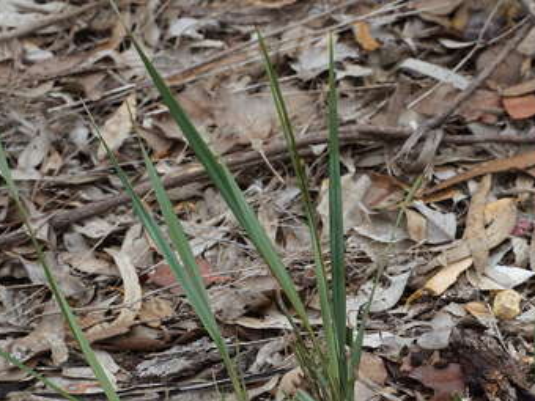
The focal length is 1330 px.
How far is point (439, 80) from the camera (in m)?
1.575
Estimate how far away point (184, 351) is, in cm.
128.4
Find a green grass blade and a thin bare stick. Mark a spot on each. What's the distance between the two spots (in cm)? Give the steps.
Green grass blade: pixel (51, 280), depth ≈ 100.5 cm
Thin bare stick: pixel (463, 95), depth ≈ 149.1 cm
Offset across the image ≈ 41.2 cm
Depth offset = 149.1 − 100.5 = 48.6 cm
Distance = √(offset across the image² + depth offset²) = √(41.2² + 48.6²) = 63.7 cm
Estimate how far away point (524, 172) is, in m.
1.457
